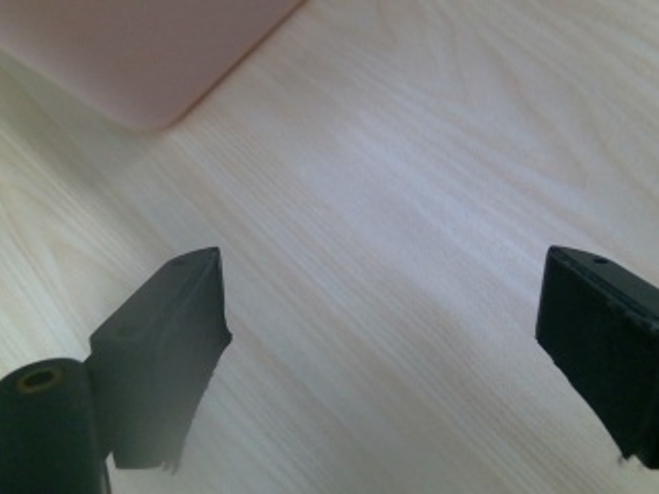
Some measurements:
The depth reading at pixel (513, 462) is 16.5 cm.
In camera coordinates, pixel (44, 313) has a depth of 19.8 cm.
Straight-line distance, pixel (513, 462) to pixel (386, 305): 7.5 cm.
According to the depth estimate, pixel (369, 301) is 18.0 cm from the camera.
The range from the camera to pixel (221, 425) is 18.2 cm.
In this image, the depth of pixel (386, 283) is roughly 18.0 cm.
